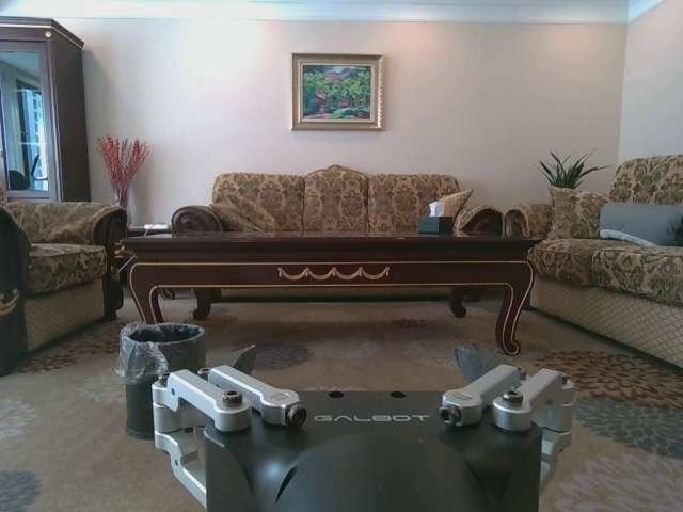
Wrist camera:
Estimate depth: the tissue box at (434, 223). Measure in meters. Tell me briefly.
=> I'd estimate 2.00 m.
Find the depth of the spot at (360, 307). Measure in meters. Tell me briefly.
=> Maybe 2.71 m.
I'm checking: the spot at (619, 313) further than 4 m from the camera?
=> no
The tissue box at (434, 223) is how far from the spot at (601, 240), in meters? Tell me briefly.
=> That's roughly 0.98 m.
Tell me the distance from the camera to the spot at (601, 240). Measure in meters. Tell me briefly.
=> Close to 2.22 m.
